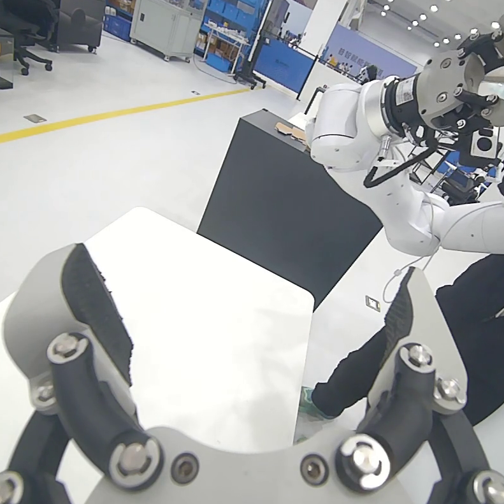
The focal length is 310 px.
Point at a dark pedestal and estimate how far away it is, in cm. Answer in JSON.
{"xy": [275, 208], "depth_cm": 132.8}
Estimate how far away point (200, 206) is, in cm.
226.3
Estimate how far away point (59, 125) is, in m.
2.307
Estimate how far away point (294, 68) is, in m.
6.103
